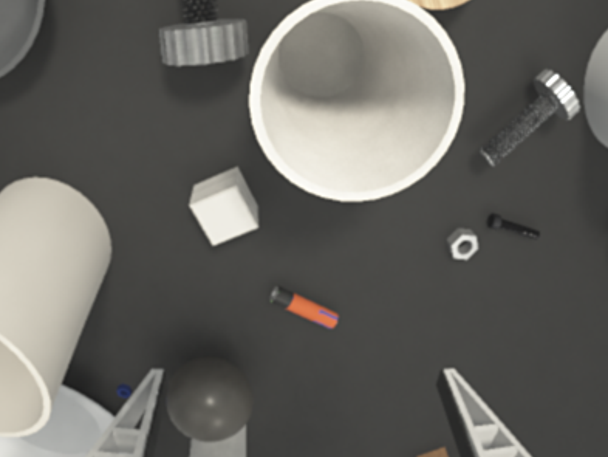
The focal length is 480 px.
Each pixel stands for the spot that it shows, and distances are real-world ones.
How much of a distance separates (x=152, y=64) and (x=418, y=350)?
254 millimetres

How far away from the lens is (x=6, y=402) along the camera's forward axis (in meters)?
0.192

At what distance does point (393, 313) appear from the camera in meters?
0.307

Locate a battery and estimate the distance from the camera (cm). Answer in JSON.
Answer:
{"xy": [304, 307], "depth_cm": 28.4}

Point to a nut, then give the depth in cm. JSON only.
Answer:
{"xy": [466, 248], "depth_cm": 28.2}

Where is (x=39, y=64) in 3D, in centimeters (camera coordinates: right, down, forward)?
(-13.2, -8.3, 20.5)

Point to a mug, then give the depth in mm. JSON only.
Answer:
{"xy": [13, 295], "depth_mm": 162}

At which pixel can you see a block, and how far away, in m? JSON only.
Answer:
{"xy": [225, 206], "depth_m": 0.228}

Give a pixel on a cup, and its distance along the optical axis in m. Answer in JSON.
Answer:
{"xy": [356, 95], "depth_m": 0.216}

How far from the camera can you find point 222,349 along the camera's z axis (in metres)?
0.308

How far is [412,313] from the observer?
1.012 feet

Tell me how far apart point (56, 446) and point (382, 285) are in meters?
0.312

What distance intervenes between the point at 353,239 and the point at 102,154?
0.147 metres

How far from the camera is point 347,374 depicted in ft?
1.087

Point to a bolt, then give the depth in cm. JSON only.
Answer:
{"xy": [201, 13], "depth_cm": 18.2}

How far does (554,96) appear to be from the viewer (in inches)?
8.65

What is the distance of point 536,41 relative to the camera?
225mm

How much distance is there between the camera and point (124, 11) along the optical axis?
199 millimetres

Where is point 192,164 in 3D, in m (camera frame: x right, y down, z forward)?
(-0.058, -0.033, 0.242)
